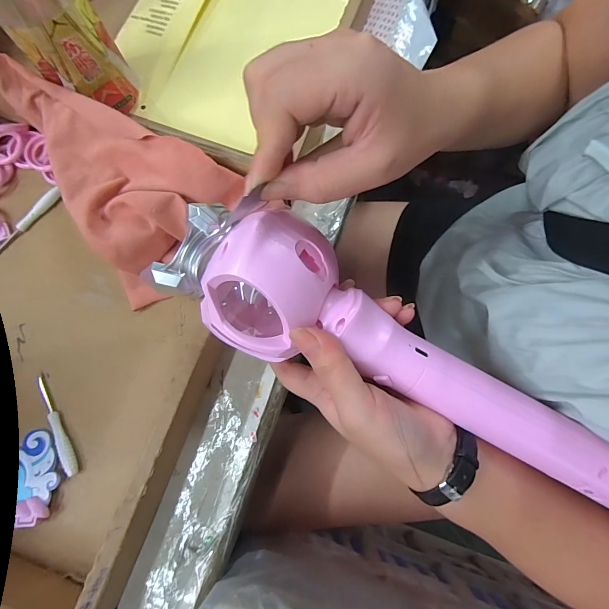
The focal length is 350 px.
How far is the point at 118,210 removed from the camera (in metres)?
0.278

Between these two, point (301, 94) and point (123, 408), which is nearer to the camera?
point (301, 94)

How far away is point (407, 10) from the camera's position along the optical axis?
15.23 inches

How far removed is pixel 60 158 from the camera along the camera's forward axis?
0.290 metres

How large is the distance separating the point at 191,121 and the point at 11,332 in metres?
0.253

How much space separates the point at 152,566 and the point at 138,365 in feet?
0.500

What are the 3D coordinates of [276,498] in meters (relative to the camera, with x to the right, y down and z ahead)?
(-0.030, 0.207, 0.374)

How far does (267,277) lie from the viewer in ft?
0.594

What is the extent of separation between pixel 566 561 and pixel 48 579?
0.355 meters

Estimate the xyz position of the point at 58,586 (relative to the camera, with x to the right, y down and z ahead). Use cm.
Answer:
(-17.3, 19.9, 24.7)

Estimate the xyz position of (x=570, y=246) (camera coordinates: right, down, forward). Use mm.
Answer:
(183, -40, 242)

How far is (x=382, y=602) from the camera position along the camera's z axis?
1.012 feet

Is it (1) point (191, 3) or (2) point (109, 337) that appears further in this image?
(1) point (191, 3)

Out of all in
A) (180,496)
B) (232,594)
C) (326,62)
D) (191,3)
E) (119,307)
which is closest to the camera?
(326,62)

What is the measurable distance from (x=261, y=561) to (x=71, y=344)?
0.244 metres

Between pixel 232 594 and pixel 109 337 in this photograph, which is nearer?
pixel 232 594

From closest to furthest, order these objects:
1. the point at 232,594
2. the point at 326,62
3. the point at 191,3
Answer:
the point at 326,62 < the point at 232,594 < the point at 191,3

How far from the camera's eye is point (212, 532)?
0.271 metres

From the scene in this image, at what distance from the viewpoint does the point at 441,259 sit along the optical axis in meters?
0.397

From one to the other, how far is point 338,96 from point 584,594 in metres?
0.333

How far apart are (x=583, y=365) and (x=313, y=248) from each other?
0.169m

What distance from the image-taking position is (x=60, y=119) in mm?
291

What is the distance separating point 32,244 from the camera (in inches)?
12.52
